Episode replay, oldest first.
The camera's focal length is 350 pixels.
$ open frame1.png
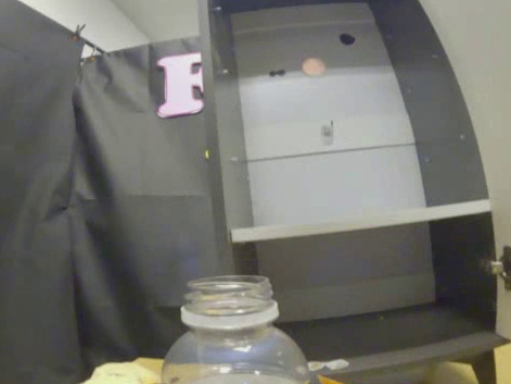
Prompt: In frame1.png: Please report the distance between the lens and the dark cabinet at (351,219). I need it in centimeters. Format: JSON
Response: {"estimate_cm": 39.5}

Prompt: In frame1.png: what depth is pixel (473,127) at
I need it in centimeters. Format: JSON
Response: {"estimate_cm": 41.4}

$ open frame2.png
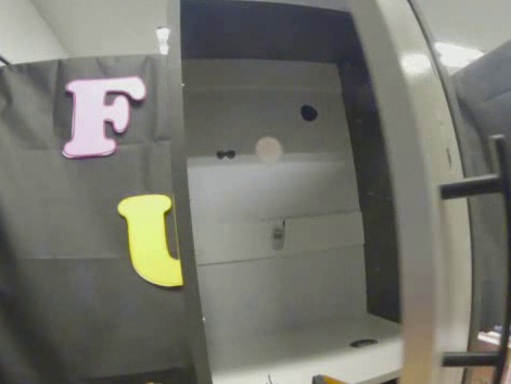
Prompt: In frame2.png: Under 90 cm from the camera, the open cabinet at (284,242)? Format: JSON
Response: {"estimate": true}

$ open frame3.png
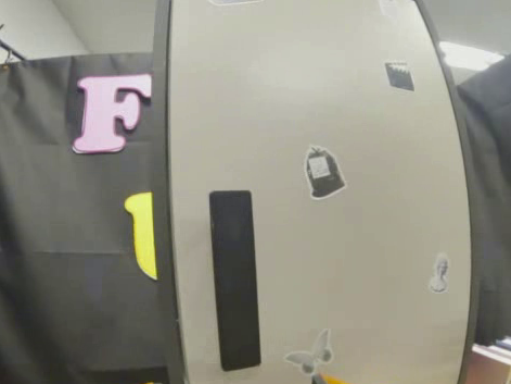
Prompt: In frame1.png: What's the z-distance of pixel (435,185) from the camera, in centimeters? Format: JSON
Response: {"estimate_cm": 59.3}

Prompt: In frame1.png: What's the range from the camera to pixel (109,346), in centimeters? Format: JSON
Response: {"estimate_cm": 97.6}

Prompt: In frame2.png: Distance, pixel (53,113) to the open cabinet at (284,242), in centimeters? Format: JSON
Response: {"estimate_cm": 88.2}

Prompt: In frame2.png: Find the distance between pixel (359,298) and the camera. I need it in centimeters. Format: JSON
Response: {"estimate_cm": 67.5}

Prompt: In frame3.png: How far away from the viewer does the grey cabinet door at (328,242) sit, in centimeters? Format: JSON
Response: {"estimate_cm": 34.9}

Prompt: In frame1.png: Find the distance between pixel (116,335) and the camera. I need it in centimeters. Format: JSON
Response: {"estimate_cm": 98.2}

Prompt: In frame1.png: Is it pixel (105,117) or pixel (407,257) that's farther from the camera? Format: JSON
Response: {"estimate": "pixel (105,117)"}

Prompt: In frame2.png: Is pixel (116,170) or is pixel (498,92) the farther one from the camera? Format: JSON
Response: {"estimate": "pixel (498,92)"}

